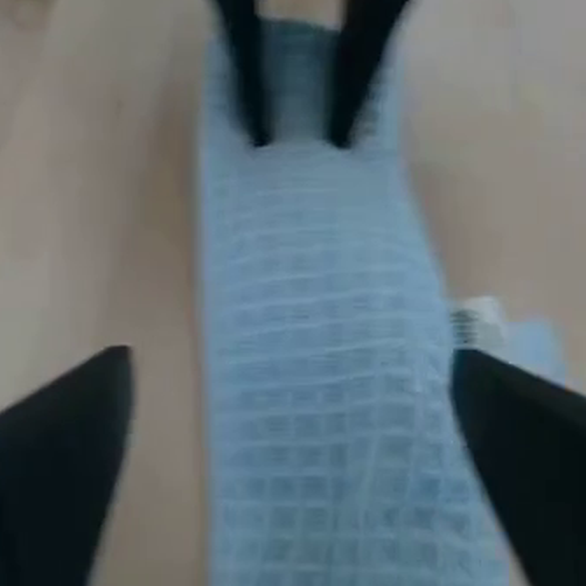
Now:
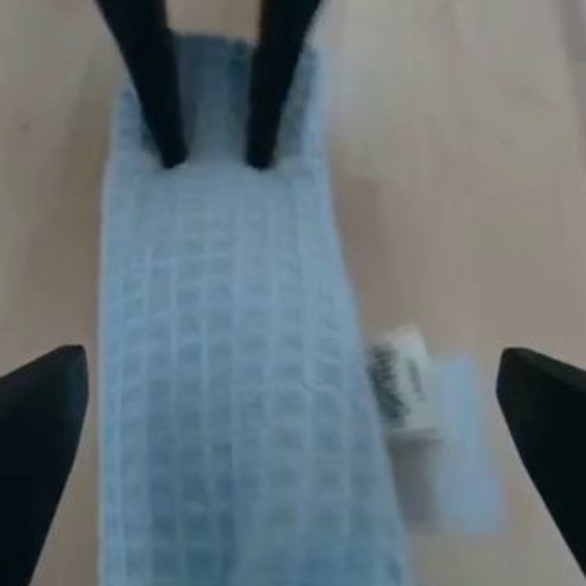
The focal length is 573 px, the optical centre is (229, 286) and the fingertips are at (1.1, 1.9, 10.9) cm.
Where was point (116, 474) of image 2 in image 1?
[230, 443]
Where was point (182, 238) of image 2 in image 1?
[275, 212]
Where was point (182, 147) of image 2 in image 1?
[270, 127]
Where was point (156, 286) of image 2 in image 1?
[253, 256]
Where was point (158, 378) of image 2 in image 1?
[269, 345]
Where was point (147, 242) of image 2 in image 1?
[243, 216]
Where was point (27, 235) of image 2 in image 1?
[124, 212]
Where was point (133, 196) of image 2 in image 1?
[226, 172]
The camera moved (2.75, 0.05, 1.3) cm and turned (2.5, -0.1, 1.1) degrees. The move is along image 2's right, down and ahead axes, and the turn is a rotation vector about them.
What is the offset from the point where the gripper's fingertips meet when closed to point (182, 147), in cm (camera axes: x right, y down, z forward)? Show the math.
In image 1: (270, 127)
Lens distortion: small
With the camera's turn undone = (270, 127) rotated by (-2.5, 0.1, -1.1) degrees = (268, 153)
Parallax in x = 268 - 182 = 86 px
Pixels from centre = 268 - 229 = 39 px
Depth = (focal length * move right - pixels from centre * move ahead) / parallax = (573 * 2.75 - 39 * 1.3) / 86 = (1575.75 - 50.7) / 86 = 1525.05 / 86 = 17.7 cm
Right of the camera = (x - centre x) * depth / focal length = (182 - 229) * 17.7 / 573 = -1.5 cm
Down from the camera = (y - centre y) * depth / focal length = (147 - 286) * 17.7 / 573 = -4.3 cm
Offset = (right, down, depth) - fingertips = (-1.5, -4.3, 17.7) - (1.1, 1.9, 10.9) = (-2.6, -6.2, 6.8) cm
Would the fingertips close on that exact spot? no
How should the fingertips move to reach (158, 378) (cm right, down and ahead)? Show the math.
In image 1: (269, 345)
Lens distortion: small
With the camera's turn undone = (269, 345) rotated by (-2.5, 0.1, -1.1) degrees = (272, 370)
Parallax in x = 272 - 158 = 114 px
Pixels from centre = 272 - 229 = 43 px
Depth = (focal length * move right - pixels from centre * move ahead) / parallax = (573 * 2.75 - 43 * 1.3) / 114 = (1575.75 - 55.9) / 114 = 1519.85 / 114 = 13.3 cm
Right of the camera = (x - centre x) * depth / focal length = (158 - 229) * 13.3 / 573 = -1.6 cm
Down from the camera = (y - centre y) * depth / focal length = (378 - 286) * 13.3 / 573 = 2.1 cm
Offset = (right, down, depth) - fingertips = (-1.6, 2.1, 13.3) - (1.1, 1.9, 10.9) = (-2.7, 0.2, 2.4) cm
Would the fingertips close on that exact spot? no
